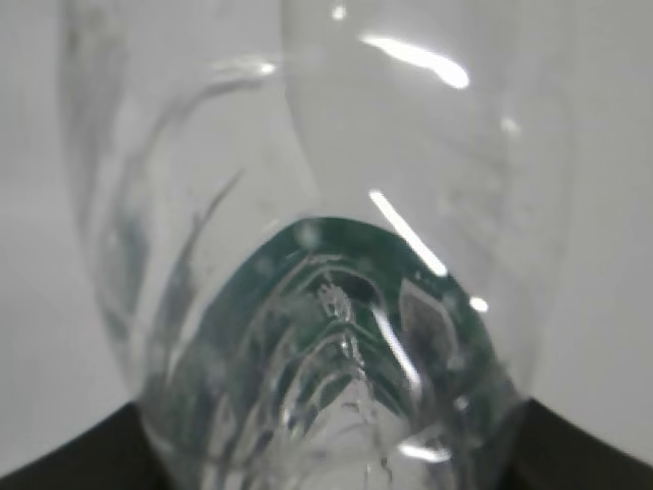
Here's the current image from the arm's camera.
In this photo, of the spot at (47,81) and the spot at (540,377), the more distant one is the spot at (540,377).
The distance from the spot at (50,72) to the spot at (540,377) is 40.2 cm.
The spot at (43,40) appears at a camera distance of 30.0 cm.
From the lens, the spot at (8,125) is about 27.8 cm away.
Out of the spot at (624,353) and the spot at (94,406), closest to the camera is the spot at (94,406).
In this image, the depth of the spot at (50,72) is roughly 30.4 cm.
